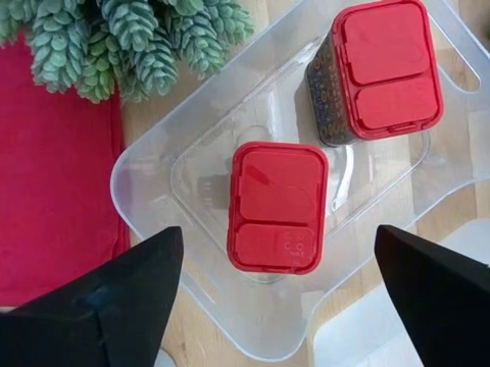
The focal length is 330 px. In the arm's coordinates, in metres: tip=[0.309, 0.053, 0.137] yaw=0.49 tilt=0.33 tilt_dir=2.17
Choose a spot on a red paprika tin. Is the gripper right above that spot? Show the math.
Red paprika tin: at (278, 187)
Going straight down, the gripper lands at: (275, 215)
Error right in the picture ≈ 0.001 m
Error up in the picture ≈ 0.014 m
Picture right, in the arm's axes = (cos(yaw), sin(yaw)) = (cos(0.49), sin(0.49)) = (0.882, 0.471)
Picture up, in the arm's axes = (-sin(yaw), cos(yaw)) = (-0.471, 0.882)
Move = error right * picture right + error up * picture up = 0.001 * (0.882, 0.471) + 0.014 * (-0.471, 0.882) = (-0.006, 0.013) m
Target = tip + move = (0.309, 0.053) + (-0.006, 0.013) = (0.303, 0.066) m
Distance to move = sqrt((-0.006)^2 + 0.013^2) = 0.014 m
Lined up (within 0.02 m)? 0.014 < 0.02, so yes
